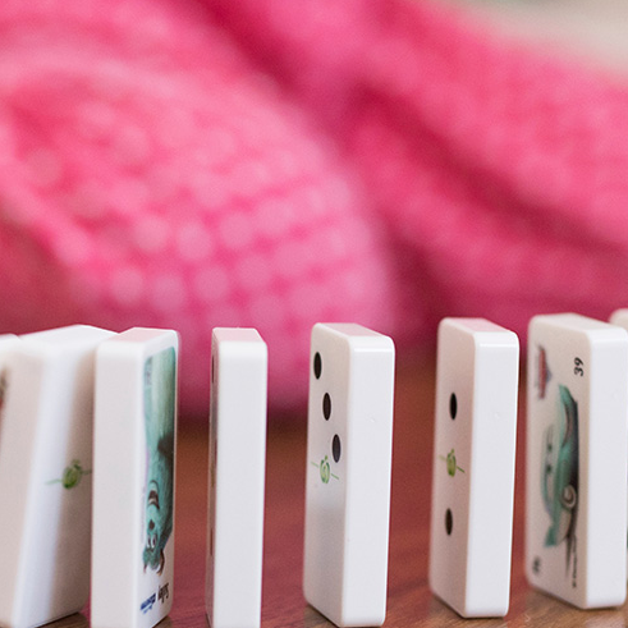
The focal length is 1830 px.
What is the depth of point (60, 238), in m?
0.38
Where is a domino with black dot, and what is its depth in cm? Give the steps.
Position in the image: (347, 473)
Edges: (344, 624), (351, 324)
Apparent size = sqrt((351 - 344)^2 + (624 - 324)^2) = 300 px
Real size: about 4.5 cm
Distance from the camera = focal length * real size / apparent size = 1830 * 4.5 / 300 = 27.4 cm
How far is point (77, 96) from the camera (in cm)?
40.0
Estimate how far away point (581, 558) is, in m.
0.28
